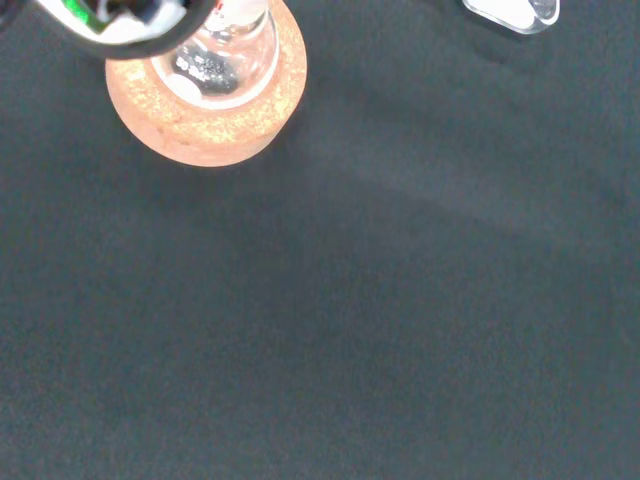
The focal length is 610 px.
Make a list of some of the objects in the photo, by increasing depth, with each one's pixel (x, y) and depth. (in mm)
- clear glass flask: [234, 56]; 229 mm
- cork ring stand: [182, 131]; 231 mm

